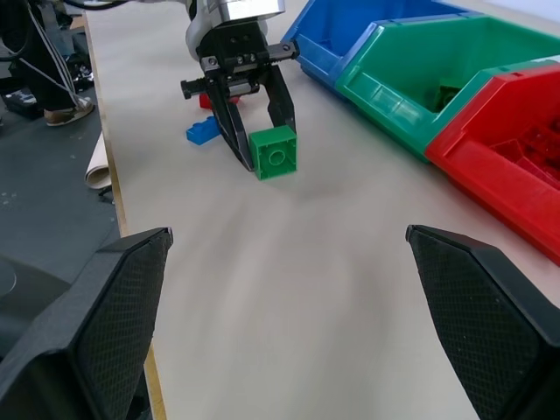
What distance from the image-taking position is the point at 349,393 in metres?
0.147

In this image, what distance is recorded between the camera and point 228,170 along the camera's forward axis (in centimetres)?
26.2

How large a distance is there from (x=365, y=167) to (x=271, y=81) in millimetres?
103

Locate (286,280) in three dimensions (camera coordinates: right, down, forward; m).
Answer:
(0.006, 0.040, 0.190)

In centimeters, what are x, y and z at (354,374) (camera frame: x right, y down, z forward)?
(3.5, 7.4, 15.3)

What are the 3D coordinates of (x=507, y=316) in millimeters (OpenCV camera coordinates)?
(42, 20, 62)

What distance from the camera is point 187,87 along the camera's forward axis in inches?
10.72

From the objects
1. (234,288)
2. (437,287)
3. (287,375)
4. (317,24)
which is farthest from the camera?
(317,24)

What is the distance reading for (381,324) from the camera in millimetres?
171

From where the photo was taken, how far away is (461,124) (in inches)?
9.14

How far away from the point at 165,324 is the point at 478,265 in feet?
0.473

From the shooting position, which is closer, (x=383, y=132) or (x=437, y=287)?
(x=437, y=287)

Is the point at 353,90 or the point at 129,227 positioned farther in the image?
the point at 353,90

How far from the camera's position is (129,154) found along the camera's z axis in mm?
274

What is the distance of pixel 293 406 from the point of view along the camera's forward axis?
0.468 ft

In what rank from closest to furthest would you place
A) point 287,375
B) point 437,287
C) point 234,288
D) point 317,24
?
point 437,287 → point 287,375 → point 234,288 → point 317,24

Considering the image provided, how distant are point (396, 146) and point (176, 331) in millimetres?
223

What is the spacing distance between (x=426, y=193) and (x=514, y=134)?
91 mm

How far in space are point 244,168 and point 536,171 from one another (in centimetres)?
20.3

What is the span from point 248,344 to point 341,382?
0.045m

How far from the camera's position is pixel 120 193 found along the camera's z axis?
24.0cm

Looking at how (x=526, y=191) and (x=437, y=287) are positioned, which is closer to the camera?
(x=437, y=287)

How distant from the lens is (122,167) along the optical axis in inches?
10.27
